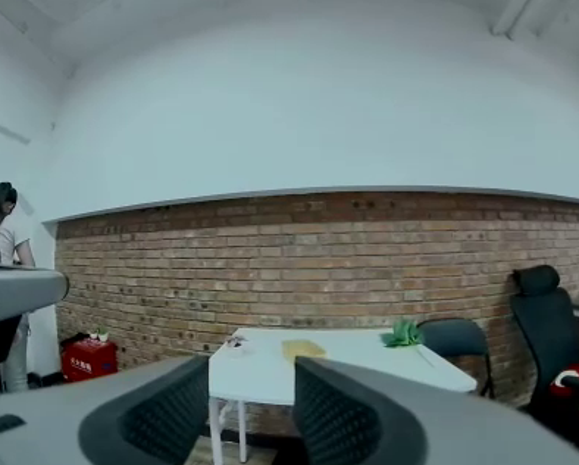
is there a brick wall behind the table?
Yes, a brick wall runs behind the table.
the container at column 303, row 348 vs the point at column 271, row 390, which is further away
the container at column 303, row 348
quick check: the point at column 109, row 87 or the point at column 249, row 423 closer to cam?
the point at column 249, row 423
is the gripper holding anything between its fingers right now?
No, nothing held
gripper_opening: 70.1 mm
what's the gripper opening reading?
70.1 mm
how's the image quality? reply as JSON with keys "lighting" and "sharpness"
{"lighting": "bright, even indoor light", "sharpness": "somewhat soft"}
